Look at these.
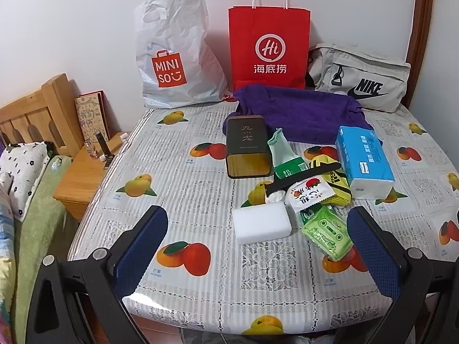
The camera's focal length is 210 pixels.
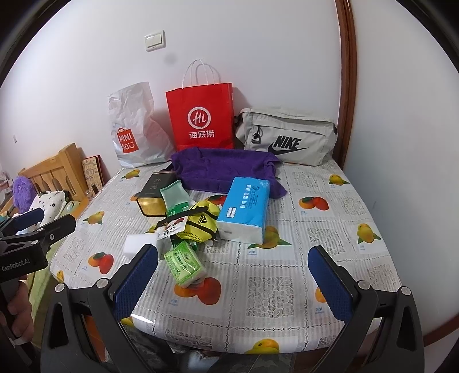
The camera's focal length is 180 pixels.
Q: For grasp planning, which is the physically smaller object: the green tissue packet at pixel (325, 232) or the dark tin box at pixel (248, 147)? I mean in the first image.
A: The green tissue packet.
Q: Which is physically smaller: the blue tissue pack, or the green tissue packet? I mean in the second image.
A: The green tissue packet.
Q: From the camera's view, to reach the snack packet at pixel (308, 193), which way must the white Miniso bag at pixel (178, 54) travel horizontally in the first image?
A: Right.
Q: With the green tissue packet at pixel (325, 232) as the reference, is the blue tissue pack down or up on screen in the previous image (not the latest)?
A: Up.
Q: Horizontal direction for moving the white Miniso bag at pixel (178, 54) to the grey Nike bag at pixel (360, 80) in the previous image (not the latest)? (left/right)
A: Right.
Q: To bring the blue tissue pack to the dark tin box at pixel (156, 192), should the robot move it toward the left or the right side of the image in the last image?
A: Left.
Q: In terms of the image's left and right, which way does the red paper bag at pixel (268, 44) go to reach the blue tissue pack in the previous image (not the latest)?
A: Right.
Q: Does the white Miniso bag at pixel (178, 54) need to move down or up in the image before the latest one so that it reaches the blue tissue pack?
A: Down.
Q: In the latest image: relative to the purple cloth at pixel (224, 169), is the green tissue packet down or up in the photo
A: Down.
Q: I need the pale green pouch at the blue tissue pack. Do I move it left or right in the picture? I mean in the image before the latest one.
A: Right.
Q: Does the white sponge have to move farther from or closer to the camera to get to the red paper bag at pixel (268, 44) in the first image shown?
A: Farther.
